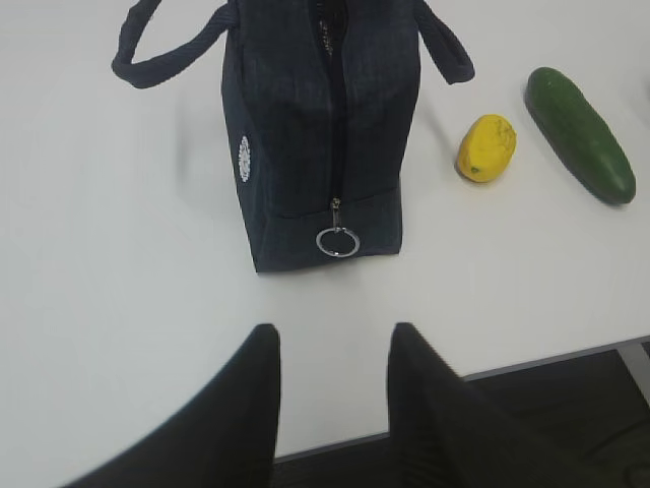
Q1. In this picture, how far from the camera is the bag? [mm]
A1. The camera is 306 millimeters from the bag.

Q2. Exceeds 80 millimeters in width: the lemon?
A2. no

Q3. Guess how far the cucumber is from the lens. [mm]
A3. About 502 millimeters from the camera.

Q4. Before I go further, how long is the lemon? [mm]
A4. It's 71 millimeters long.

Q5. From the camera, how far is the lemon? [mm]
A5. Close to 484 millimeters.

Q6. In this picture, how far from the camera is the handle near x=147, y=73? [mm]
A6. 345 millimeters, roughly.

